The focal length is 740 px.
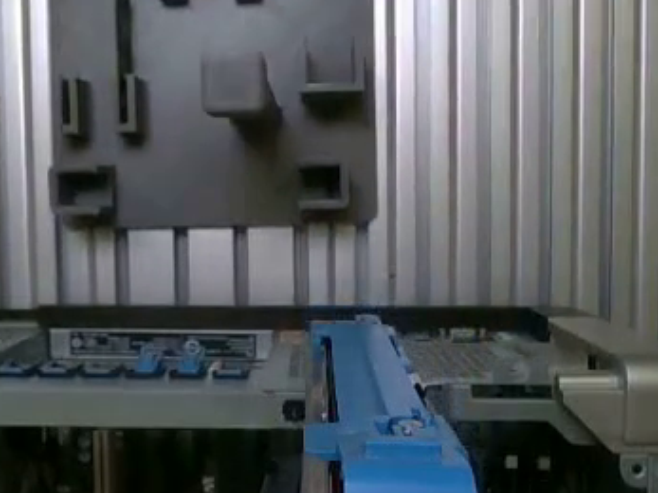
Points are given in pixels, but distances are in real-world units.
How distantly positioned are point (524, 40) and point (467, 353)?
21.3 centimetres

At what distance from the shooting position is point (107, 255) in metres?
0.483

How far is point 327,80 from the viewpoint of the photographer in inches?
18.59

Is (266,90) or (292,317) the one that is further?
(292,317)

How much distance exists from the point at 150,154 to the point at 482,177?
215mm

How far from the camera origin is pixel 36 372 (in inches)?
13.50

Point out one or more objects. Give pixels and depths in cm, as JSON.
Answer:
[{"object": "disk", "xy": [382, 440], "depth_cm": 10.9}]

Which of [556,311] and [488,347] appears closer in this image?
[488,347]

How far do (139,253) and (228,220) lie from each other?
6.3cm

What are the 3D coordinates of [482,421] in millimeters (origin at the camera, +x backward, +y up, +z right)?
(-470, -111, 97)

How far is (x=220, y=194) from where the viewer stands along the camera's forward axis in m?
0.477

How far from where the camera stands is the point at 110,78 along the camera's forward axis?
1.537 ft

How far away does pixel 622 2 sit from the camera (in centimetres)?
48.3

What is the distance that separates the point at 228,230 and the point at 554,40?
24.4cm

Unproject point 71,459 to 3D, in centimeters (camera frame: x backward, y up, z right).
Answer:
(-46.5, -13.6, -16.4)

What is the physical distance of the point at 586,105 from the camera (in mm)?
485

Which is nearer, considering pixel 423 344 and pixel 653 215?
pixel 423 344

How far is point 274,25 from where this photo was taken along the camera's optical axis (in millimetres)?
471
